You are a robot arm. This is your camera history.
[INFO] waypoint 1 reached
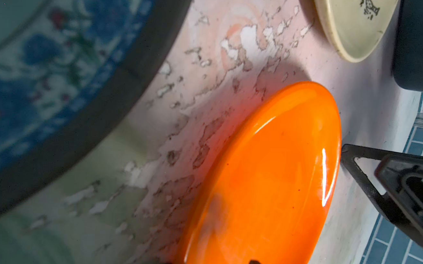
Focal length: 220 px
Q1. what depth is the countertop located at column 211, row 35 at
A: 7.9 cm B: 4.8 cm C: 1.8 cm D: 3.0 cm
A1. A

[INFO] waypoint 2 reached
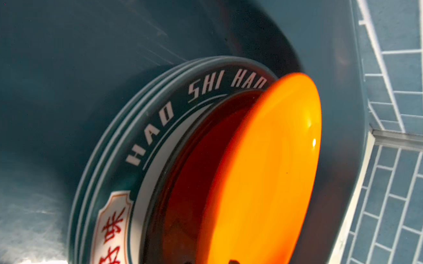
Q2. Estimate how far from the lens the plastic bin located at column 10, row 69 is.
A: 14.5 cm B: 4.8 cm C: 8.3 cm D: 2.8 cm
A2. C

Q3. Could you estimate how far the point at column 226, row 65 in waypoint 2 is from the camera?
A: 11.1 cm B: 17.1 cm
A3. A

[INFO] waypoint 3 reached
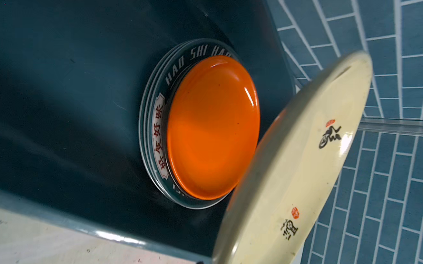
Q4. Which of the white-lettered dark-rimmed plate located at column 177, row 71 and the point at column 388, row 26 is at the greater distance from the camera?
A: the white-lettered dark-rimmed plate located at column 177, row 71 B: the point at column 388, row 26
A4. B

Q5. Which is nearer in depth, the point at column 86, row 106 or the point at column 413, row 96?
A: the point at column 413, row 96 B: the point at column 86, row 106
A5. B

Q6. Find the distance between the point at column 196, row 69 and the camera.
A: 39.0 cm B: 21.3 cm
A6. B

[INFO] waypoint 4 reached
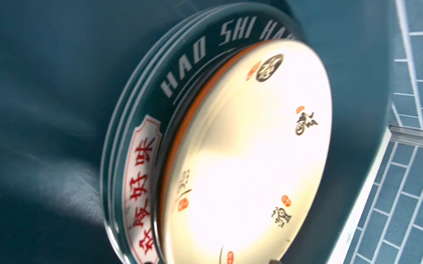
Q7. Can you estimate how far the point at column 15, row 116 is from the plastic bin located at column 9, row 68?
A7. 1.8 cm

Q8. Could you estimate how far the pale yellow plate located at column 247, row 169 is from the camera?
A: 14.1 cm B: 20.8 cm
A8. A

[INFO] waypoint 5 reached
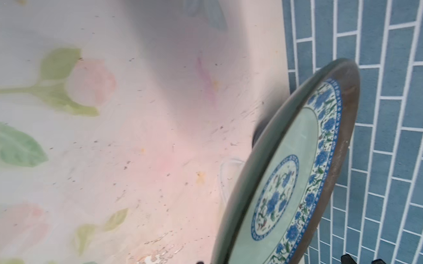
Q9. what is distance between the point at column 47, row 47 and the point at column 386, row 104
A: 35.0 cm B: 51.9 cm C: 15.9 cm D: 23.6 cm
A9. B

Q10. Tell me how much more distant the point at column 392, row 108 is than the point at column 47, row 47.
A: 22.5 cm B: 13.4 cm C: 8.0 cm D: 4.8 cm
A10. A

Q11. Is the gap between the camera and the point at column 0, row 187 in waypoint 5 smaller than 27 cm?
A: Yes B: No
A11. A

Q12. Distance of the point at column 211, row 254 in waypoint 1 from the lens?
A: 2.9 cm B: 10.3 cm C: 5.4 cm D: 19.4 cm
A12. B

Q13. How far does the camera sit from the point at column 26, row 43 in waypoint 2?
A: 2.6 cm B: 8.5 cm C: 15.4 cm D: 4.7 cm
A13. B

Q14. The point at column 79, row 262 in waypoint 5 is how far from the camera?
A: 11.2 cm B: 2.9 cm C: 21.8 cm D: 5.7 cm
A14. C

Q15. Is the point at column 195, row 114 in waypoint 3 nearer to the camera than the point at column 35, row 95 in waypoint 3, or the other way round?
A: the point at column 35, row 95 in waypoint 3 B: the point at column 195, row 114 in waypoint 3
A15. A

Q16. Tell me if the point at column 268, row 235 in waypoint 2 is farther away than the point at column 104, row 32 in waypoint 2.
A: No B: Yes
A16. B

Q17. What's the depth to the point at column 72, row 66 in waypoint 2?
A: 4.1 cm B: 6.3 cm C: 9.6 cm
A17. C

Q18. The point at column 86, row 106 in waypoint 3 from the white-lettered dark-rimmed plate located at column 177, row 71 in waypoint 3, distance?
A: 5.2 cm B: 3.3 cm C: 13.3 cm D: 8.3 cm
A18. D

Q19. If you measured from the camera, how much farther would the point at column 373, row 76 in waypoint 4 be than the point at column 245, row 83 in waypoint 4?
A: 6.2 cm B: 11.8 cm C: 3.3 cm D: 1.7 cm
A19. A

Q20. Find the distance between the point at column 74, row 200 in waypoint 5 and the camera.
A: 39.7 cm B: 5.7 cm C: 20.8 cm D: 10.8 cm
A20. C

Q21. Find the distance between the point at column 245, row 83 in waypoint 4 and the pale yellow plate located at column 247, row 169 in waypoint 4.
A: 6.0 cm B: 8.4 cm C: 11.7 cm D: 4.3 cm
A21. A

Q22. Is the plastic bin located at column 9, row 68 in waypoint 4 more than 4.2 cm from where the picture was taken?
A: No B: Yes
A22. B

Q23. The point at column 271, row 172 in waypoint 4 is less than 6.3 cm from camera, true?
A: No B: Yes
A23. A

